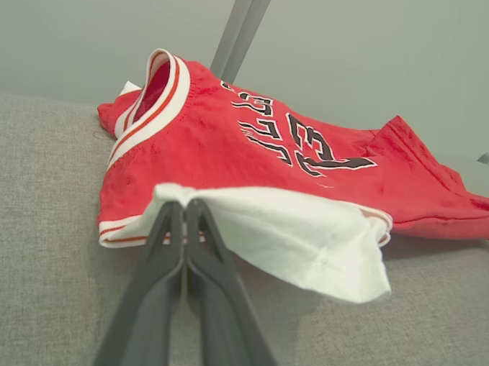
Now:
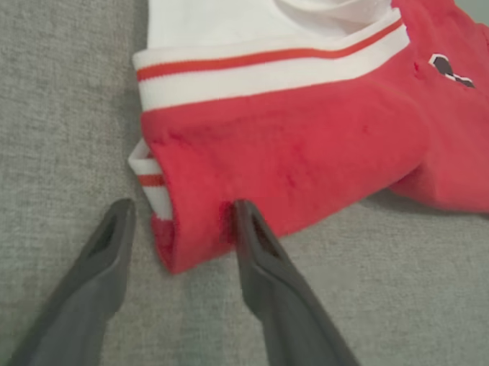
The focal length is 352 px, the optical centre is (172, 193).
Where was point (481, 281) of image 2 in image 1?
out of view
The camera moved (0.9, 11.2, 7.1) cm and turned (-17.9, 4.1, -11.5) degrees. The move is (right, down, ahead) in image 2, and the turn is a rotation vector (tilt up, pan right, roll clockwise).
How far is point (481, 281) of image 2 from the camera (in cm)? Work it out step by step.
In image 1: out of view, so can't triangulate
Depth by eye ≈ 18.0 cm
